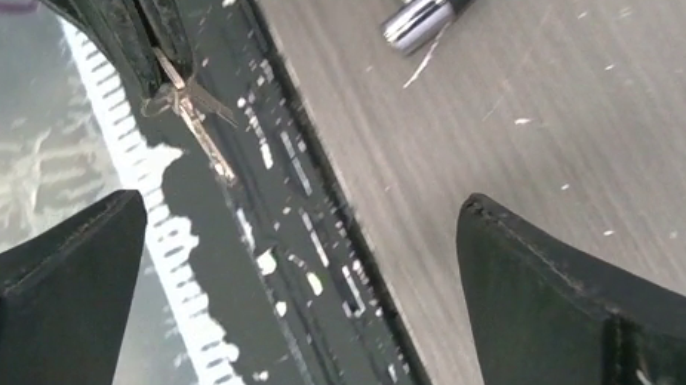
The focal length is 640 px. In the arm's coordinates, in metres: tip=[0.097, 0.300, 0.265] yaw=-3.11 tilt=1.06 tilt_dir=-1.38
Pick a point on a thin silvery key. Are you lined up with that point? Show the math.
Thin silvery key: pixel (182, 96)
Going straight down, the gripper lands at: (411, 222)
Error right in the picture: about -0.032 m
Error up in the picture: about 0.029 m
Picture right, in the arm's axes = (cos(yaw), sin(yaw)) = (cos(-3.11), sin(-3.11)) = (-1.000, -0.032)
Picture up, in the arm's axes = (-sin(yaw), cos(yaw)) = (0.032, -1.000)
Move = error right * picture right + error up * picture up = -0.032 * (-1.000, -0.032) + 0.029 * (0.032, -1.000) = (0.033, -0.028) m
New position = tip + move = (0.097, 0.300) + (0.033, -0.028) = (0.130, 0.272) m
Length of the move = sqrt(0.033^2 + (-0.028)^2) = 0.043 m
Lined up (within 0.02 m)? 0.043 >= 0.02, so no
